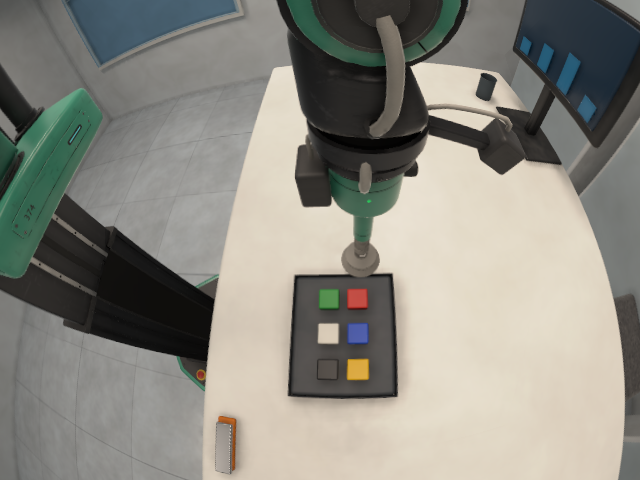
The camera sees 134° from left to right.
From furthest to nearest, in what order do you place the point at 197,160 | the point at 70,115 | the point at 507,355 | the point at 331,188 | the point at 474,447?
the point at 197,160 → the point at 507,355 → the point at 474,447 → the point at 70,115 → the point at 331,188

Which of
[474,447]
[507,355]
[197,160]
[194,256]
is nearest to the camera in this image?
[474,447]

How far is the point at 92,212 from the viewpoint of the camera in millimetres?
1886

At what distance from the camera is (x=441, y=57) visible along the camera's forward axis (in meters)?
2.084

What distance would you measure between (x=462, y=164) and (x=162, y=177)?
6.954 feet

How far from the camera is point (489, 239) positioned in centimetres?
52.6

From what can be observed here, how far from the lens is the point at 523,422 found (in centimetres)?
33.8

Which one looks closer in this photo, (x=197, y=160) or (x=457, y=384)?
(x=457, y=384)

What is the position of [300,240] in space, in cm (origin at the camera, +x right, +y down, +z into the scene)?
(-4.1, 0.1, 57.4)

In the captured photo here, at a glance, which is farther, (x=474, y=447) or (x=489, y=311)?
(x=489, y=311)

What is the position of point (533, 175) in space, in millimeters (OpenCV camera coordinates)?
(604, -183, 594)

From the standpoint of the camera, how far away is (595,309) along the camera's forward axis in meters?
0.403

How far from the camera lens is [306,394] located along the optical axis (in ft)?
1.354

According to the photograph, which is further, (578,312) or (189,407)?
(189,407)

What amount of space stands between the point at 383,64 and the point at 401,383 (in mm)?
477

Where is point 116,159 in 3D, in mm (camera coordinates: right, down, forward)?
(-2102, -831, 2194)

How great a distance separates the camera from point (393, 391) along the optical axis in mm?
398

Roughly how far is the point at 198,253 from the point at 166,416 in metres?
0.988

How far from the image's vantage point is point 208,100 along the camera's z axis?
7.866 ft

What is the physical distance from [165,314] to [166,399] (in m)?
0.819

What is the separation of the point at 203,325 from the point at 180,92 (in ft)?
8.994

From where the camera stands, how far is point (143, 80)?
7.427ft

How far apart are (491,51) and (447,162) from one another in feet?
8.224
